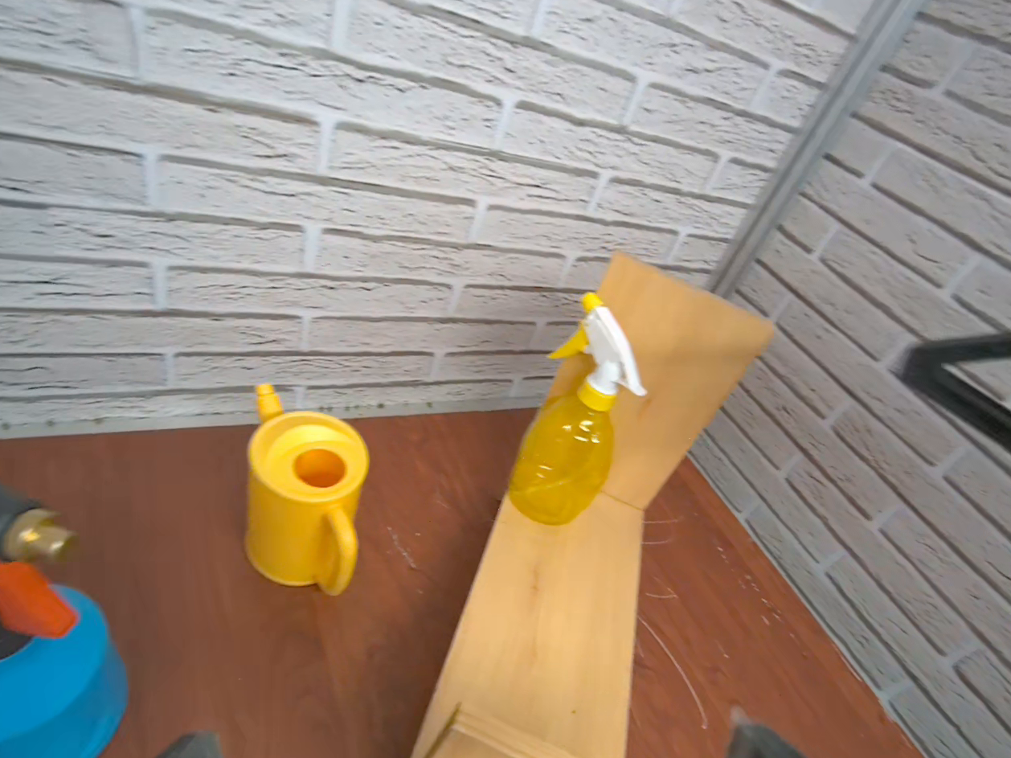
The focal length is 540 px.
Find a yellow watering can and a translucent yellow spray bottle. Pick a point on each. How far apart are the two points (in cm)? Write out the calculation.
Yellow watering can: at (306, 448), depth ≈ 44.9 cm
Translucent yellow spray bottle: at (568, 441), depth ≈ 49.2 cm
Difference in the image plane ≈ 22.4 cm
Depth difference = 49.2 - 44.9 = 4.3 cm
Straight-line distance = sqrt(difference in the image plane^2 + depth difference^2) = sqrt(22.4^2 + 4.3^2) = 22.8 cm
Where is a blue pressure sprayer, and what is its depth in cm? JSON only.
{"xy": [17, 676], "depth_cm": 29.2}
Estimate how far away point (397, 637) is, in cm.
49.4
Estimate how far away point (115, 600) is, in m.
0.441
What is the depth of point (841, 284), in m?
0.680
